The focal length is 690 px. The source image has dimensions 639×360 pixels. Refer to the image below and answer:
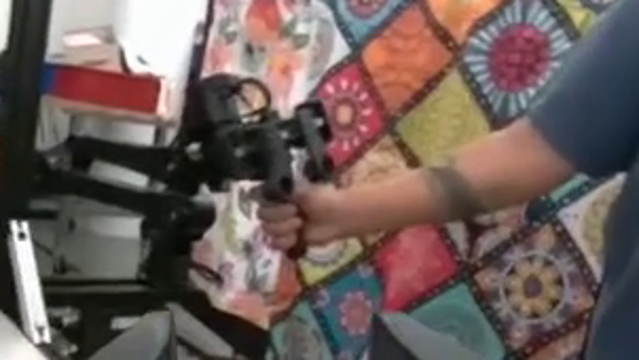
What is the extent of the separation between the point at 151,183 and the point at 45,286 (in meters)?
0.19

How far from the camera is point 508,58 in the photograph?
2.56 metres

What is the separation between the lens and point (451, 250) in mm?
2666

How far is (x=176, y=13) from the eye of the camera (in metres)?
4.19

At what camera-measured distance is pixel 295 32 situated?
10.204ft

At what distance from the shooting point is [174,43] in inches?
164.27

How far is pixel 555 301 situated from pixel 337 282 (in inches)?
35.93

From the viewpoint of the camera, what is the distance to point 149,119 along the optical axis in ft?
10.71

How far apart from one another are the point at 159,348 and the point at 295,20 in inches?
122.66

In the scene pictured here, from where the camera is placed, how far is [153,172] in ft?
2.85

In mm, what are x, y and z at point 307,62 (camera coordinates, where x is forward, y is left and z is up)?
(3058, 67, 508)

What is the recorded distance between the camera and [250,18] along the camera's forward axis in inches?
130.27

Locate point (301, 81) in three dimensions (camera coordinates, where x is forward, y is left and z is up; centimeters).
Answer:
(307.8, 9.5, 43.0)

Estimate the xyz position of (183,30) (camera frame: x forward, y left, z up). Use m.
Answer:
(4.191, 0.850, 0.914)

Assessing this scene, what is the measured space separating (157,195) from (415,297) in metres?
2.04

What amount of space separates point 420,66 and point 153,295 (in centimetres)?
199.7

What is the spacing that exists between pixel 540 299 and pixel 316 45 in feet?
4.53

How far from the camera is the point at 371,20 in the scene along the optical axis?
9.456 feet
